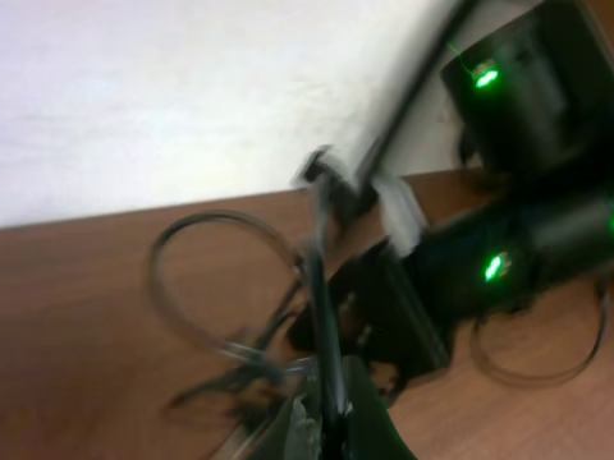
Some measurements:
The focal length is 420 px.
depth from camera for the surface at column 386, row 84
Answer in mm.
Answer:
714 mm
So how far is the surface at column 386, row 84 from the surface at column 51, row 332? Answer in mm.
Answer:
599 mm
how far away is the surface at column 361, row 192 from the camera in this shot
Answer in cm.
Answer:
23.0 cm
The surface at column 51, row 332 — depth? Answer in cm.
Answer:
45.6 cm
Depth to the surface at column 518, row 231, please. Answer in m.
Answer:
0.187 m
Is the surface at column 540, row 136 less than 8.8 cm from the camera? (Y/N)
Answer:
N
